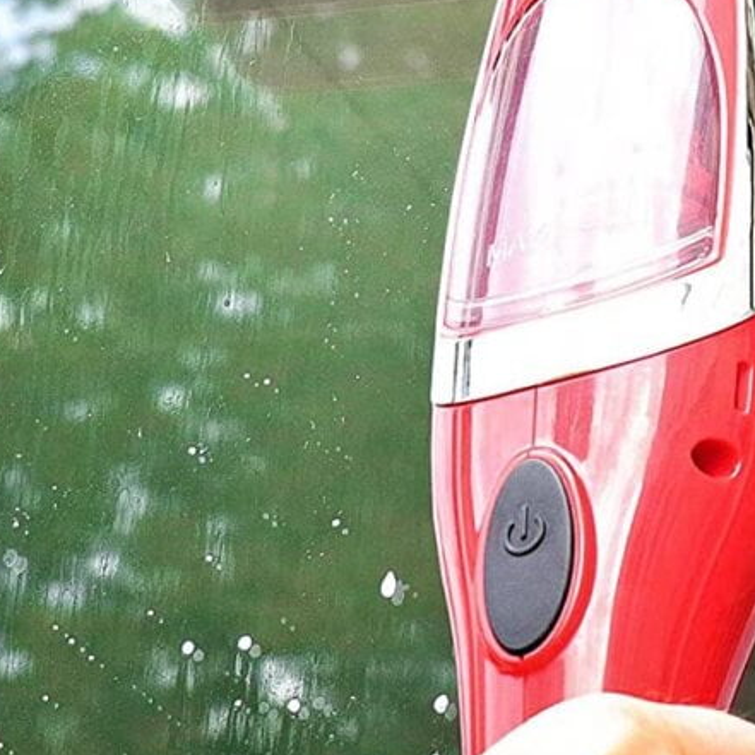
The camera is separated from the red handheld device by 0.681 m.
Of the surface at column 84, row 384 and the surface at column 689, row 115, the camera is closer to the surface at column 689, row 115.
The z-distance from the camera to the gray power button is 0.648 m.
From the red handheld device at column 656, row 156 to the gray power button at column 528, row 557 it is 0.089 m.
The surface at column 570, row 408 is at a depth of 0.662 m.
The picture puts the surface at column 154, row 692 at a depth of 0.789 m.
The estimated distance from the surface at column 689, row 115 to the surface at column 84, row 384 is 0.218 m.
